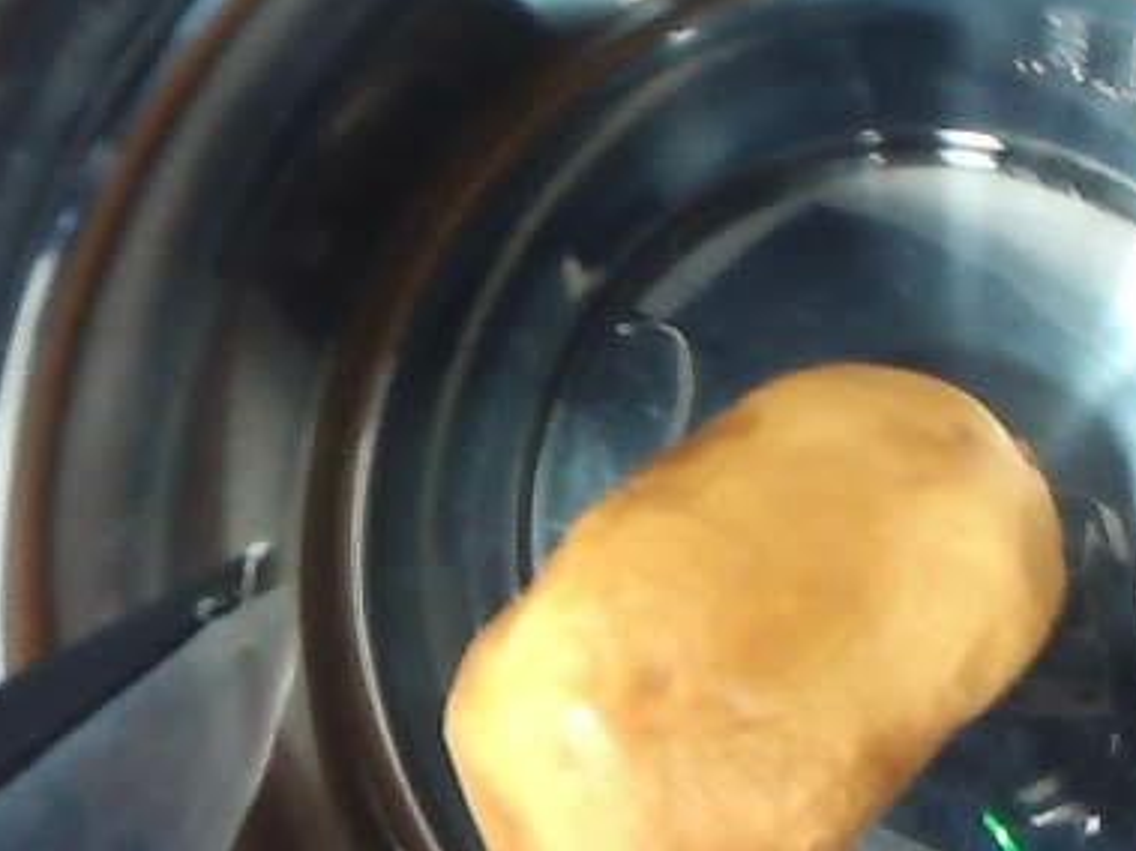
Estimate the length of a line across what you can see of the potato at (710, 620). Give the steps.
Actual span ~ 5.2 cm
Edges: (592, 506), (892, 796)
Span in pixels = sqrt((892 - 592)**2 + (796 - 506)**2) = 417 px
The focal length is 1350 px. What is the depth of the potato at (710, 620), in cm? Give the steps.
Distance = focal length * actual span / span in pixels = 1350 * 5.2 / 417 = 16.8 cm
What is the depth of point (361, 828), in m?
0.214
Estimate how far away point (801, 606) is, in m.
0.162
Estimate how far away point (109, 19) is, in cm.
16.4
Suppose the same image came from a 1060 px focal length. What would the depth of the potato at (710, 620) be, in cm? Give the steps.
Distance = focal length * actual span / span in pixels = 1060 * 5.2 / 417 = 13.2 cm
